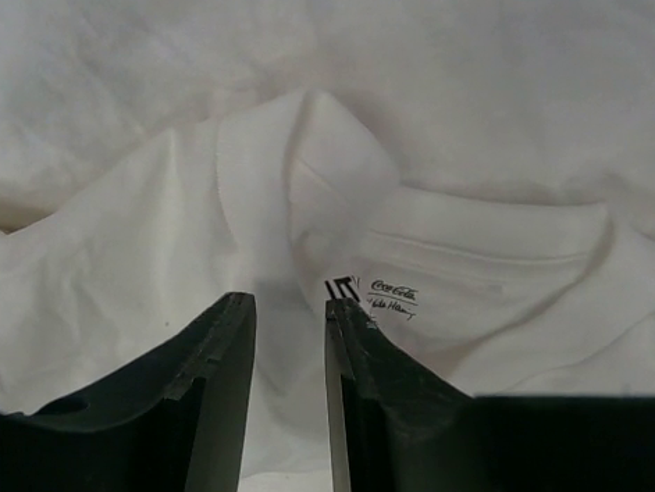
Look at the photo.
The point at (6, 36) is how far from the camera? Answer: about 13 centimeters
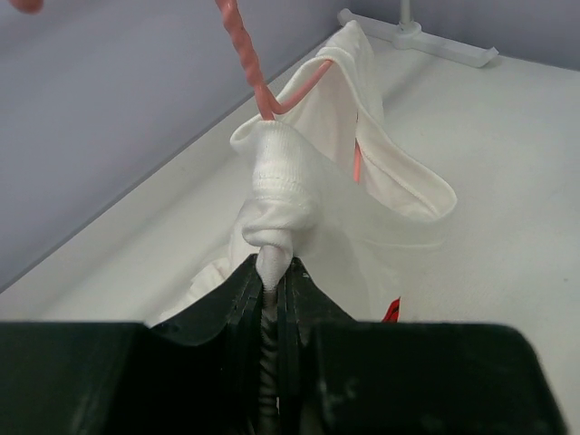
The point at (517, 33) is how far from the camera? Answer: about 64 centimeters
